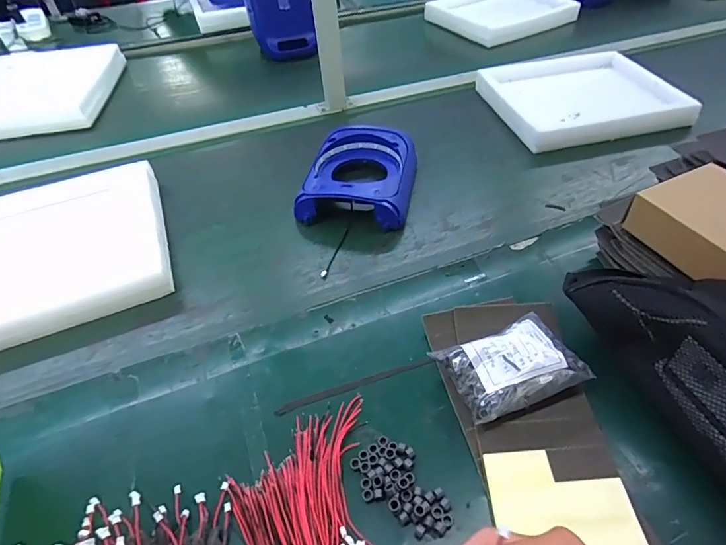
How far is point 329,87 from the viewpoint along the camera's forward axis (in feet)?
2.894

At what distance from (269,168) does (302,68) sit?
47.7 centimetres

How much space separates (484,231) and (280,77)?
0.816 meters

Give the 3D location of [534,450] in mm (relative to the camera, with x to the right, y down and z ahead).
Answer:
(165, 171, 405)

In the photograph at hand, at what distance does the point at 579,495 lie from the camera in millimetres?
373

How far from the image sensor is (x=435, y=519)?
14.76 inches

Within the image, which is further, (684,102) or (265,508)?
(684,102)

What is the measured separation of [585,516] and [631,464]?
0.243 feet

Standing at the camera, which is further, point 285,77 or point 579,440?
point 285,77

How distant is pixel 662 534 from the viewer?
13.67 inches

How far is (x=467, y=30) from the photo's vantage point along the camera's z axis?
3.779 ft

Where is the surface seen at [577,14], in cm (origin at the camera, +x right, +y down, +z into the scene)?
(57.3, -68.9, 111.9)

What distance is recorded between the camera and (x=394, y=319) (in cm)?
53.9

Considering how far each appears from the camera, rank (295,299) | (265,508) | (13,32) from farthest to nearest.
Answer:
(13,32), (295,299), (265,508)

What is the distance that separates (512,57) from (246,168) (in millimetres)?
878

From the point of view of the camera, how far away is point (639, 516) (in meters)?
0.356

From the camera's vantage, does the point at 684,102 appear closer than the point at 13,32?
Yes

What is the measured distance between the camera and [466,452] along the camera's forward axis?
1.371 ft

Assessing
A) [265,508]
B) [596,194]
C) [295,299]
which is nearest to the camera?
[265,508]

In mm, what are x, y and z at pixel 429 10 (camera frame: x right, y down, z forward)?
(181, -710, 1167)

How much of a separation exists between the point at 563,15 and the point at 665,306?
1.057 m

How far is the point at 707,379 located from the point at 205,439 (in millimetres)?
484

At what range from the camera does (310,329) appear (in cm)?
54.3
